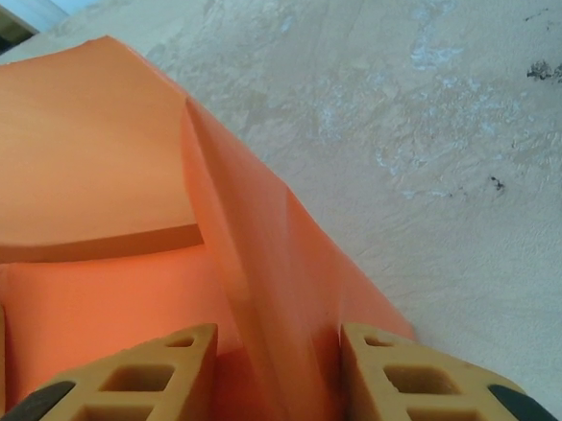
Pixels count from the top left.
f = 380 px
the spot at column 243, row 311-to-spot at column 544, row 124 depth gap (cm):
13.6
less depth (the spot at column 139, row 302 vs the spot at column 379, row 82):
spot at column 139, row 302
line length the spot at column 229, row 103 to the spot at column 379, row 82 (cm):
12.5
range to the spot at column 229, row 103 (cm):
31.6
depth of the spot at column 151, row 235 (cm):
11.9
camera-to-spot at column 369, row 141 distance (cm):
25.3
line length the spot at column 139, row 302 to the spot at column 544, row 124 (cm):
22.7
